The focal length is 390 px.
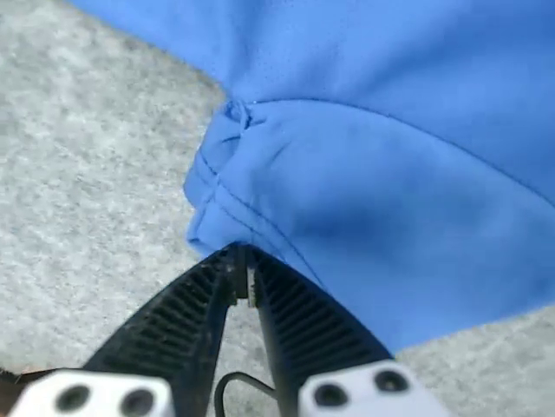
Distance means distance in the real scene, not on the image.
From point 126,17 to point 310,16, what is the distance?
0.163 ft

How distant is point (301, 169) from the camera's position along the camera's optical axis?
12.3 cm

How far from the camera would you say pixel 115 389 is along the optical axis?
0.241 ft

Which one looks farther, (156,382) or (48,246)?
(48,246)

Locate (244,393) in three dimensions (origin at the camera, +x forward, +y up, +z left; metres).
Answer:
(0.197, -0.094, 0.014)

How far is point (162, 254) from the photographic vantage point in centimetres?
15.5

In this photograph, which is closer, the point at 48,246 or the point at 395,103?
the point at 395,103

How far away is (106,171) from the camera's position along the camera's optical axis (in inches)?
5.43

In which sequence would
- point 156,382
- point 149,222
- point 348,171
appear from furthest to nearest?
point 149,222 → point 348,171 → point 156,382

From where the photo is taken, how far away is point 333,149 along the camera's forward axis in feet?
0.388

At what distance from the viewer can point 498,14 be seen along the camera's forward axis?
9.8 cm

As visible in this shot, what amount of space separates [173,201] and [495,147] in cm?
10.5

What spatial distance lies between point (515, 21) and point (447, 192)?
0.159 ft

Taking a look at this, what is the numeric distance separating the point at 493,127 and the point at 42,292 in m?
0.187

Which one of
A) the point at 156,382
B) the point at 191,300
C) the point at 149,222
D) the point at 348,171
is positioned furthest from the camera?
the point at 149,222

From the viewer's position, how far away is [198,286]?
0.107 metres

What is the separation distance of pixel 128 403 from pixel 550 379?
0.607ft

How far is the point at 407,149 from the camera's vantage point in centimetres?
11.6

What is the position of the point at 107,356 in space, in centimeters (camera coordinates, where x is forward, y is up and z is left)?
(8.4, -3.3, 3.5)

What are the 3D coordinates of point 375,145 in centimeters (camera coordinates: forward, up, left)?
(11.6, 1.7, -3.0)

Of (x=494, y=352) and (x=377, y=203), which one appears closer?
(x=377, y=203)

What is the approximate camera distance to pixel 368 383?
0.076 m

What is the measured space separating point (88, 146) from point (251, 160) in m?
0.057
